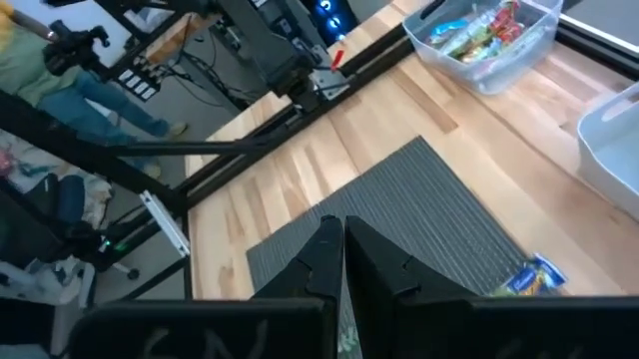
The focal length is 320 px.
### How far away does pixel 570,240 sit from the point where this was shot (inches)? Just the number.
13.8

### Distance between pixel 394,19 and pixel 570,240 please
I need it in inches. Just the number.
21.2

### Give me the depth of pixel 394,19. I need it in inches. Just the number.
27.0

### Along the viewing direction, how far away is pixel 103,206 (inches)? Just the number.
111.1

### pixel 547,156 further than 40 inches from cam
no

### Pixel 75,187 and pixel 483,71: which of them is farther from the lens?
pixel 75,187

